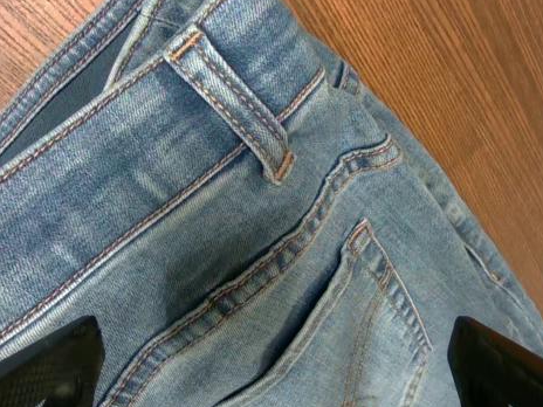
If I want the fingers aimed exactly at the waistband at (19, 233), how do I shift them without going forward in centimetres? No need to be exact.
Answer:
left: 9, then up: 0
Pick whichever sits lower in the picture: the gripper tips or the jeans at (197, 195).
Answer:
the gripper tips
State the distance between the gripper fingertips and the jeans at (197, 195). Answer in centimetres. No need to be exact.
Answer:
8
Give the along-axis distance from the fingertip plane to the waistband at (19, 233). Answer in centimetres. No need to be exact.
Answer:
5
